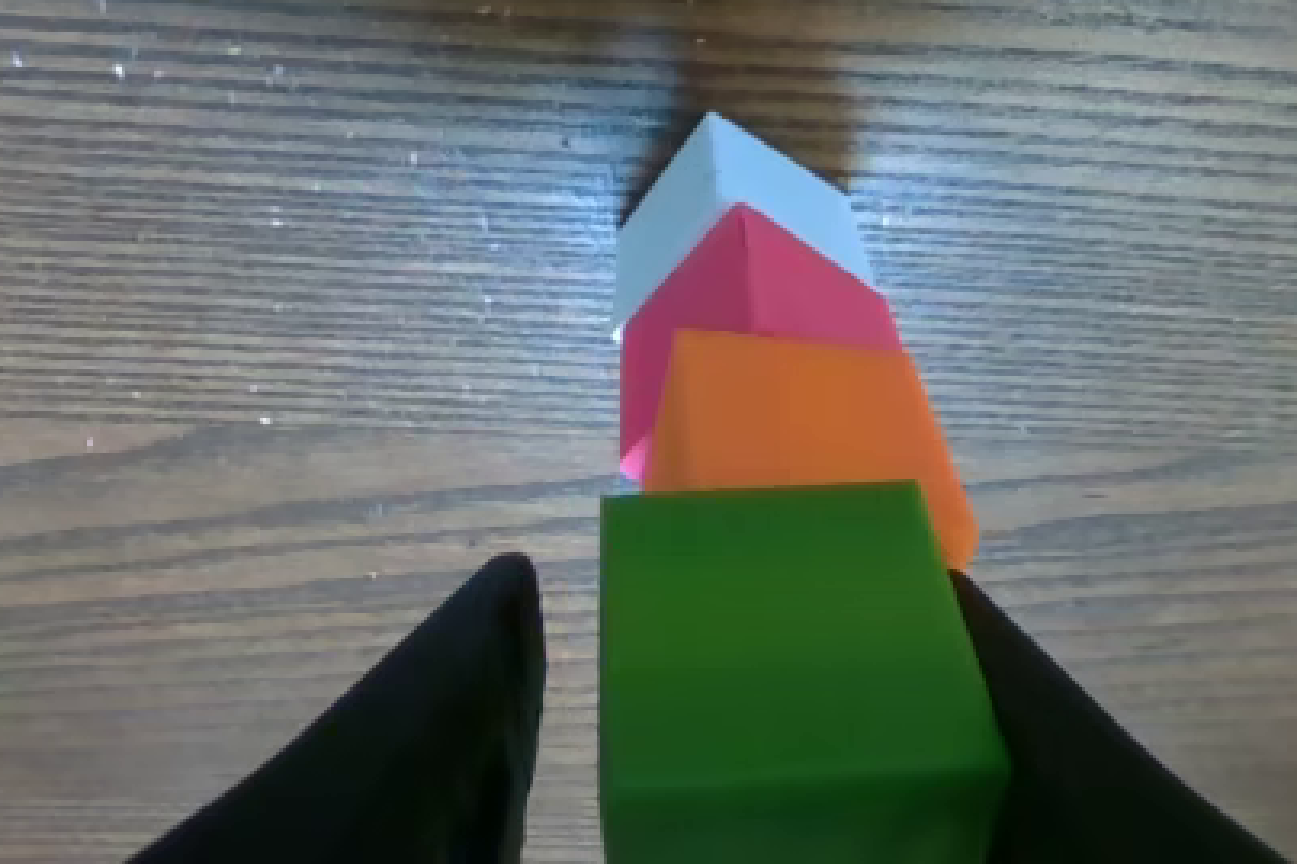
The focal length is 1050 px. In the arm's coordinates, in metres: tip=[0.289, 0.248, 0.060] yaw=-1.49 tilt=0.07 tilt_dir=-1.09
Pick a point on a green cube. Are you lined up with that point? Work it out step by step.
Green cube: at (804, 749)
Going straight down, the gripper lands at: (726, 214)
Error right in the picture ≈ 0.006 m
Error up in the picture ≈ 0.014 m (measured parallel to the ground, though from here the point appears below the landing spot)
Picture right, in the arm's axes = (cos(yaw), sin(yaw)) = (cos(-1.49), sin(-1.49)) = (0.081, -0.997)
Picture up, in the arm's axes = (-sin(yaw), cos(yaw)) = (0.997, 0.081)
Move = error right × picture right + error up × picture up = 0.006 × (0.081, -0.997) + 0.014 × (0.997, 0.081) = (0.014, -0.005) m
Goal = tip + move = (0.289, 0.248) + (0.014, -0.005) = (0.303, 0.243) m
Length of the move = √(0.014² + (-0.005)²) = 0.015 m
Lined up (within 0.02 m)? 0.015 < 0.02, so yes
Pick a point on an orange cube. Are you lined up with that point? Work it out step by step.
Orange cube: at (791, 412)
Going straight down, the gripper lands at: (726, 214)
Error right in the picture ≈ 0.007 m
Error up in the picture ≈ 0.013 m (measured parallel to the ground, though from here the point appears below the landing spot)
Picture right, in the arm's axes = (cos(yaw), sin(yaw)) = (cos(-1.49), sin(-1.49)) = (0.081, -0.997)
Picture up, in the arm's axes = (-sin(yaw), cos(yaw)) = (0.997, 0.081)
Move = error right × picture right + error up × picture up = 0.007 × (0.081, -0.997) + 0.013 × (0.997, 0.081) = (0.014, -0.006) m
Goal = tip + move = (0.289, 0.248) + (0.014, -0.006) = (0.303, 0.242) m
Length of the move = √(0.014² + (-0.006)²) = 0.015 m
Lined up (within 0.02 m)? 0.015 < 0.02, so yes
